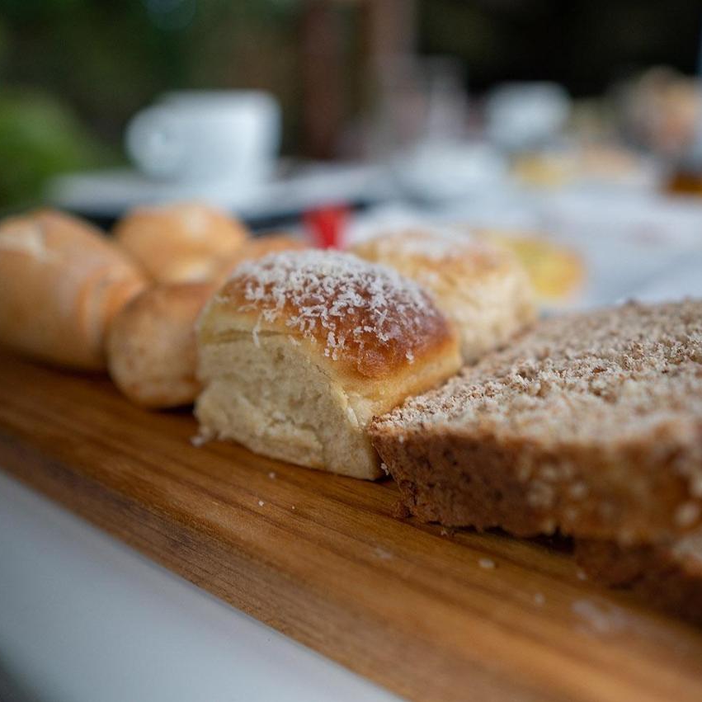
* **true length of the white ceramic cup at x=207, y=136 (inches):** 4
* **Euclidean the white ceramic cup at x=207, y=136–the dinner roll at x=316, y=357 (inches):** 12
